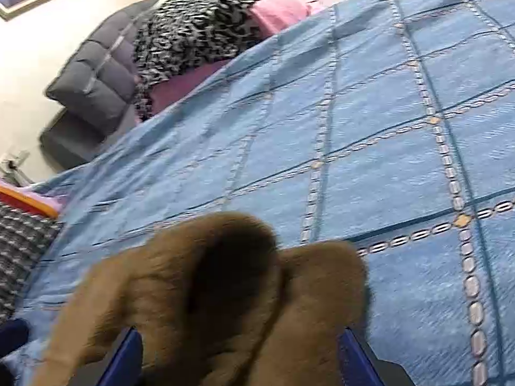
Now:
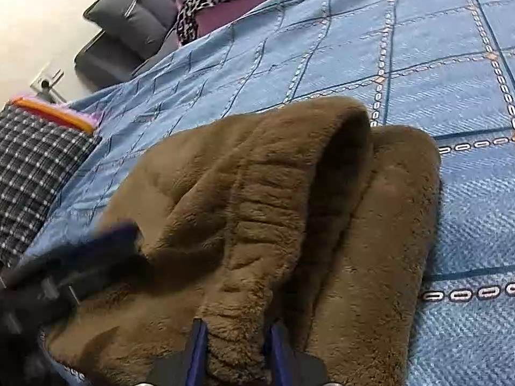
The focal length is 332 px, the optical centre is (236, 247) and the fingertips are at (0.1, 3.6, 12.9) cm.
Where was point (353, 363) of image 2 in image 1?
out of view
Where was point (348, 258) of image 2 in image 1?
out of view
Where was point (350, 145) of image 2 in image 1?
[250, 273]
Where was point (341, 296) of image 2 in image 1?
out of view
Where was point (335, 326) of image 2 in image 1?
out of view
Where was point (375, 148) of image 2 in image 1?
[283, 273]
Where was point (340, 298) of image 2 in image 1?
out of view
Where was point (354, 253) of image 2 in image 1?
out of view
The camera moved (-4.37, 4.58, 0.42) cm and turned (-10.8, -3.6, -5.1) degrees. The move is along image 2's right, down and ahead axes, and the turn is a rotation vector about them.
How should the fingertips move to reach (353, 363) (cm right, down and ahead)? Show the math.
Same point in image 1: out of view, so can't triangulate
Depth by eye: about 13.6 cm
Right of the camera: about 5.3 cm
Down from the camera: about 5.2 cm
From the fingertips = (right, down, depth) - fingertips = (5.3, 5.2, 13.6) - (0.1, 3.6, 12.9) = (5.2, 1.6, 0.7) cm
Between the fingers? no
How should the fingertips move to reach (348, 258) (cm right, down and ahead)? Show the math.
Same point in image 1: out of view, so can't triangulate
Depth by eye: about 15.8 cm
Right of the camera: about 5.6 cm
Down from the camera: about 0.5 cm
From the fingertips = (right, down, depth) - fingertips = (5.6, 0.5, 15.8) - (0.1, 3.6, 12.9) = (5.5, -3.1, 2.9) cm
Between the fingers? no
